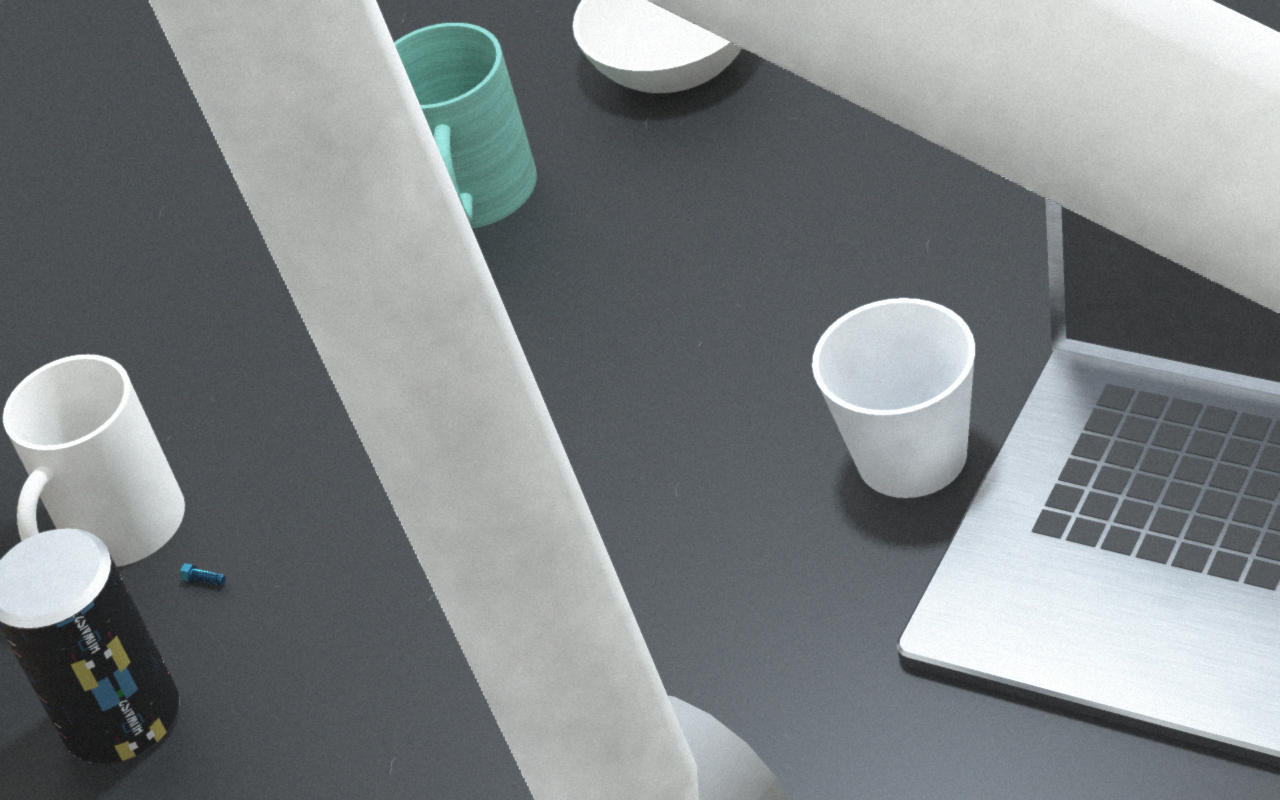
[request] Say which is more distant from the camera: the surface at (x=1145, y=630) or the bowl @ (x=649, y=46).
[reply] the bowl @ (x=649, y=46)
[request] camera to the mug @ (x=473, y=119) distance pls
[reply] 1.67 meters
[request] Which has more distance from the camera: the surface at (x=5, y=214) or the cup @ (x=897, y=375)?
[reply] the surface at (x=5, y=214)
[request] Distance, the bowl @ (x=649, y=46) to the can @ (x=85, y=646)?
[reply] 0.61 meters
[request] Does the surface at (x=498, y=428) or the surface at (x=878, y=434) sit farther from the camera?
[reply] the surface at (x=878, y=434)
[request] Judge whether the can @ (x=85, y=646) lies more than 2.6 meters away from the camera.
[reply] no
[request] Find the depth of the surface at (x=286, y=125).
[reply] 0.93 meters
